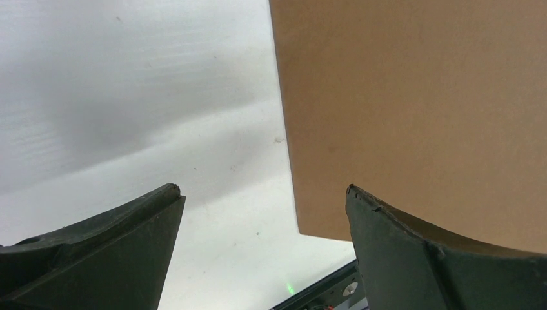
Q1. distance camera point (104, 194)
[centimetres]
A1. About 17.4 centimetres.

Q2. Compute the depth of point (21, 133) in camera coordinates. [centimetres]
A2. About 13.8 centimetres.

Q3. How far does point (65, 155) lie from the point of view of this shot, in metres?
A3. About 0.152 metres.

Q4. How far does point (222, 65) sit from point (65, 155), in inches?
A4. About 4.0 inches.

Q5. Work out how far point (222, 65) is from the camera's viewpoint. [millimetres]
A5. About 171 millimetres.

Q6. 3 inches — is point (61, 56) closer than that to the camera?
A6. No.

